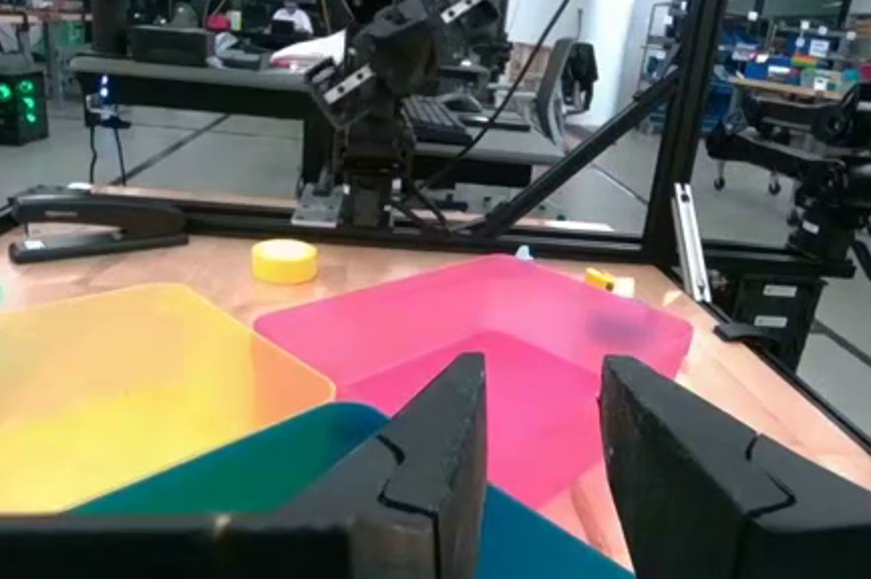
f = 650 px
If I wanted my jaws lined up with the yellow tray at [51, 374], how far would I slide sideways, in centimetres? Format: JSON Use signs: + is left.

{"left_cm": 27}

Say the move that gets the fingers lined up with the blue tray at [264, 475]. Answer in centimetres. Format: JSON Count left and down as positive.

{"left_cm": 11, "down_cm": 14}

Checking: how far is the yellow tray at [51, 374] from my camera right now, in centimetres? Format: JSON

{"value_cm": 39}

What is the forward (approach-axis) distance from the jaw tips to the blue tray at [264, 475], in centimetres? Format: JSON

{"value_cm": 14}

